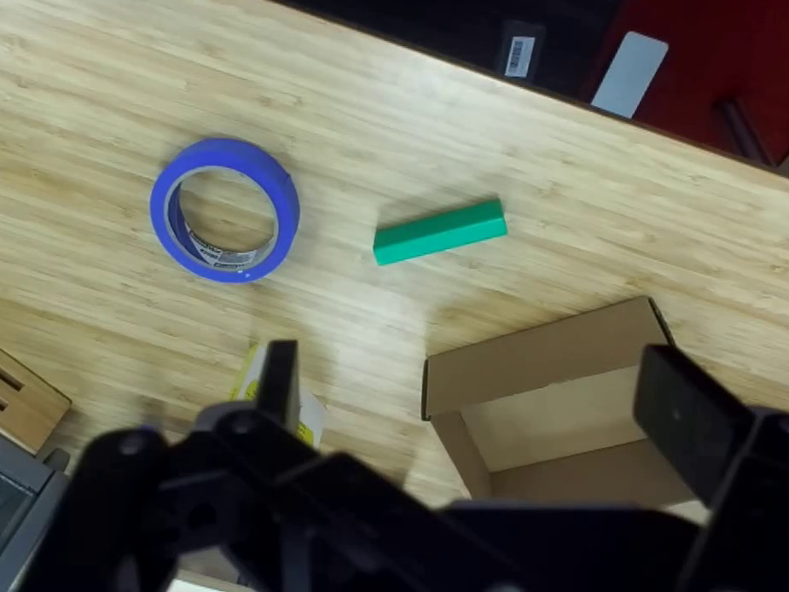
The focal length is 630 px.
[request] is the tape thinner than 4 centimetres across
[reply] No.
[request] So how far away from us is the green block in this picture? [cm] A rough figure will do. Don't use digits.
[reply] Forty-one centimetres.
[request] Estimate the true distance between the green block near (471, 223) and the box near (565, 364). [cm] A rough figure will do. Don't use digits.
[reply] Twelve centimetres.
